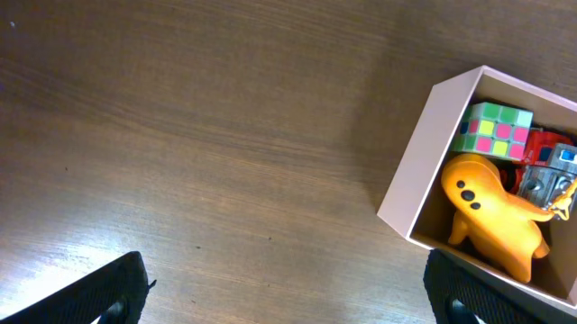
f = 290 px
The distance separating the orange toy animal at (496, 215) from the fingertips is 32cm.
Counting only the direction the gripper points, the pastel puzzle cube at (491, 135) is ahead of the jaw tips by 24cm.
In the left-right direction, the pastel puzzle cube at (491, 135) is displaced from the claw by 23cm right.
